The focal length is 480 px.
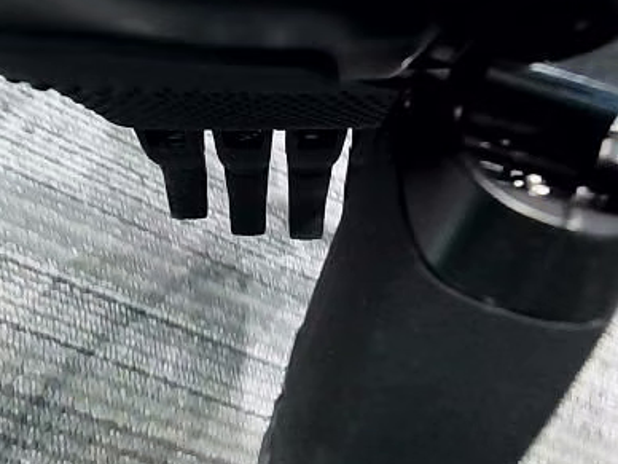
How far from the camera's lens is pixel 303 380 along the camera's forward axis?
0.08 meters

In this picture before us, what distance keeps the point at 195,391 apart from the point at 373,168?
19.8cm

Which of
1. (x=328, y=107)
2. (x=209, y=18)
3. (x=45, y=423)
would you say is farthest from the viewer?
(x=45, y=423)

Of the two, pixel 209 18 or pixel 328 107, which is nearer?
pixel 209 18

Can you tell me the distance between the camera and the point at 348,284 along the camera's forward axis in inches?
2.61

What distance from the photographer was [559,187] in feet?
0.18

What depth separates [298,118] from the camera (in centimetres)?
7.6

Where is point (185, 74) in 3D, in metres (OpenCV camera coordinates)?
(-0.016, -0.020, 0.060)

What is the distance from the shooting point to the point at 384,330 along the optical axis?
2.42 inches

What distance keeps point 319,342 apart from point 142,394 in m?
0.18

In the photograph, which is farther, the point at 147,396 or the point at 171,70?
the point at 147,396

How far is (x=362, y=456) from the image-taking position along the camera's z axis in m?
0.07

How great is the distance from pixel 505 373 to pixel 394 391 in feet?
0.05

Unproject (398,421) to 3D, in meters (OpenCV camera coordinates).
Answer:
(0.012, 0.026, 0.068)

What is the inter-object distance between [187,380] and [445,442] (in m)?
0.18

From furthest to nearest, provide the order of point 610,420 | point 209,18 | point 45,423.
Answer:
1. point 610,420
2. point 45,423
3. point 209,18

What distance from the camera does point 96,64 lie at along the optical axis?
0.06m

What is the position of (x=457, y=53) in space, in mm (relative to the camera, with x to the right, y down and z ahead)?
(17, -21, 56)

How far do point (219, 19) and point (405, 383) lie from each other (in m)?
0.05

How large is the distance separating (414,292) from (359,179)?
1.9 cm

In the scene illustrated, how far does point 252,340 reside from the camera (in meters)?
0.25

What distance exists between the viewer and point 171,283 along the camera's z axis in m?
0.23
